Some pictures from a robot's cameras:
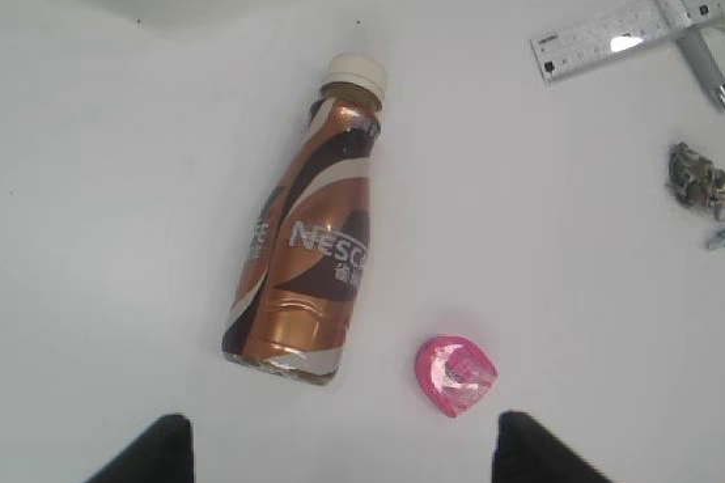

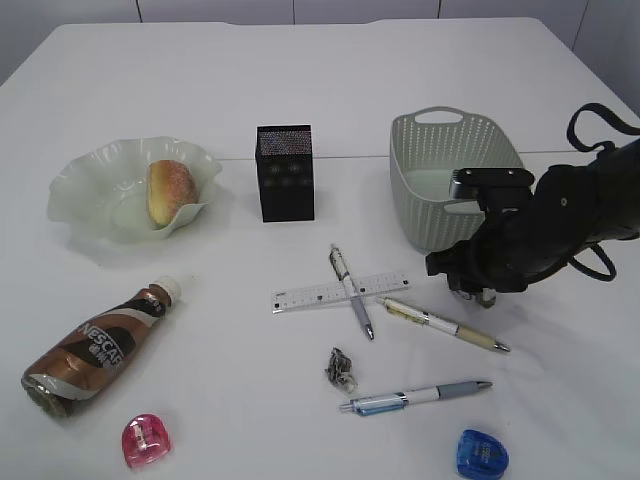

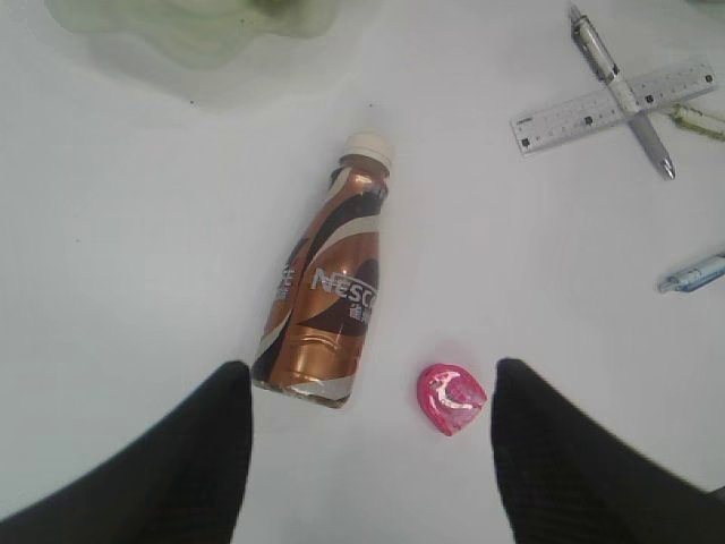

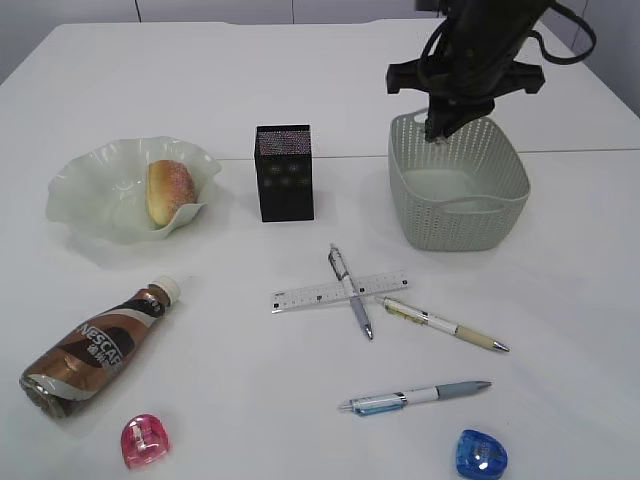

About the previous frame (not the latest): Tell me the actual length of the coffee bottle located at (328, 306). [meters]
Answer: 0.162m
